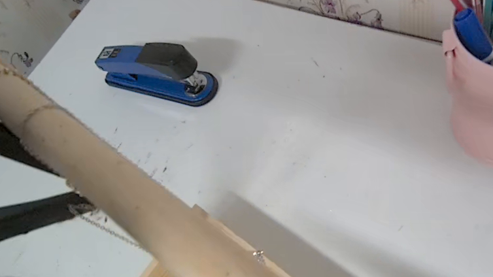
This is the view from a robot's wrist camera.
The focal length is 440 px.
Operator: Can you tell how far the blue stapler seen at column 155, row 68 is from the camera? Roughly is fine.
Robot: 47cm
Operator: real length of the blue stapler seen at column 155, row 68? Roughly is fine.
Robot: 15cm
